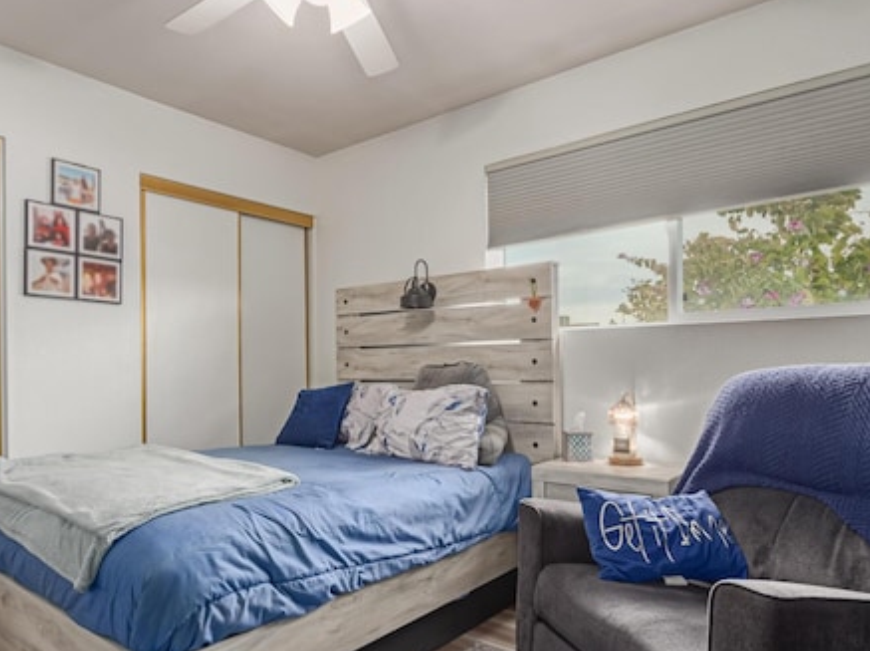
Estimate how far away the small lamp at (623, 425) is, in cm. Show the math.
Endpoints: (622, 394), (629, 466)
Physical span ≈ 32.3 cm
Span in the image = √((629 - 622)² + (466 - 394)²) = 72 px
Focal length ≈ 620 px
Distance from the camera = focal length · physical span / span in the image = 620 · 32.3 / 72 = 278.1 cm
